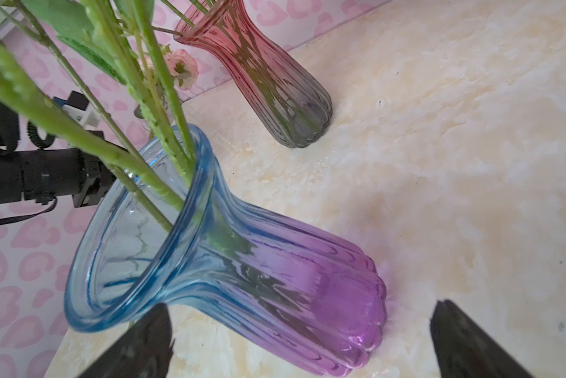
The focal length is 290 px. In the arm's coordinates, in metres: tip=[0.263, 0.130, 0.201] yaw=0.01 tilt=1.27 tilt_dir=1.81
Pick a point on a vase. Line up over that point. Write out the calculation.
Vase: pixel (283, 282)
Spot straight below the gripper: (453, 376)
Offset right in the image ~ -0.055 m
Offset up in the image ~ 0.039 m
Image right, in the arm's axes = (cos(yaw), sin(yaw)) = (cos(0.01), sin(0.01)) = (1.000, 0.010)
Image up, in the arm's axes = (-sin(yaw), cos(yaw)) = (-0.010, 1.000)
Move = offset right * image right + offset up * image up = -0.055 * (1.000, 0.010) + 0.039 * (-0.010, 1.000) = (-0.055, 0.038) m
Goal = tip + move = (0.263, 0.130) + (-0.055, 0.038) = (0.208, 0.168) m
Distance to move = sqrt((-0.055)**2 + 0.038**2) = 0.067 m
Lined up already (within 0.02 m)? 0.067 >= 0.02, so no
